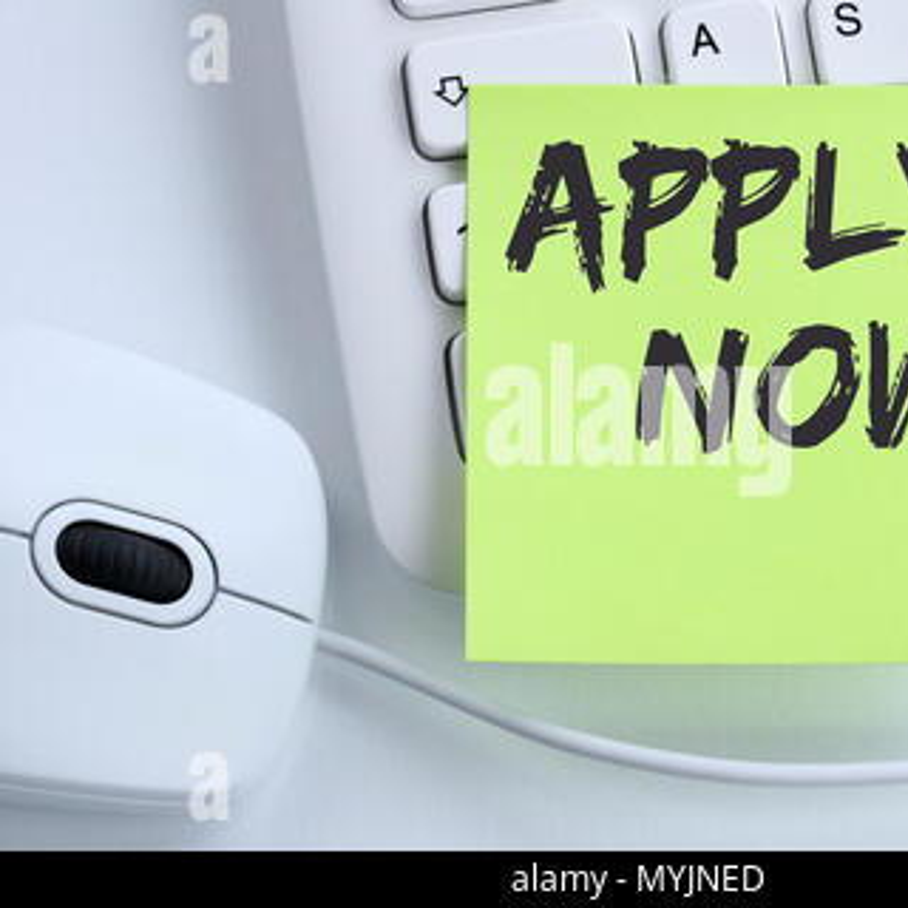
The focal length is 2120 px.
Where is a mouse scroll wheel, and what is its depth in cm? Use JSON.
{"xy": [123, 563], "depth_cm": 26.0}
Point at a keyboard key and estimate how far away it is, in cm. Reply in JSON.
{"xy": [506, 63], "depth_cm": 26.8}
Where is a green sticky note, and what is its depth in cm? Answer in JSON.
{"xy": [767, 375], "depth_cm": 27.1}
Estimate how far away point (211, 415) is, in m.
0.268
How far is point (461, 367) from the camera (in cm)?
26.8
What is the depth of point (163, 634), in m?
0.261
